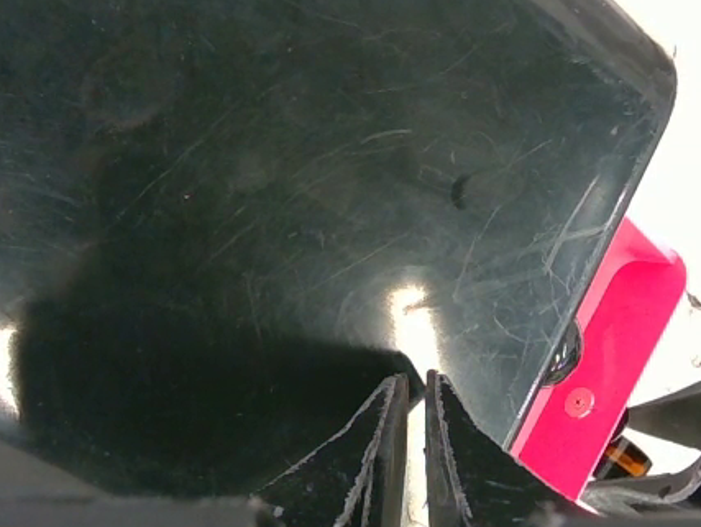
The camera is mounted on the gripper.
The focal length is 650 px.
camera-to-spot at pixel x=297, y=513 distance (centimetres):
8
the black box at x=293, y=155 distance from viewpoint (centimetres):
15
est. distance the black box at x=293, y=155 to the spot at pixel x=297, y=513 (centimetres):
9
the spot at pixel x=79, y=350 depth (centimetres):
14
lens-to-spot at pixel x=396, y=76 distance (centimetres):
16
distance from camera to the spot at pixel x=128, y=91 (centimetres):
14
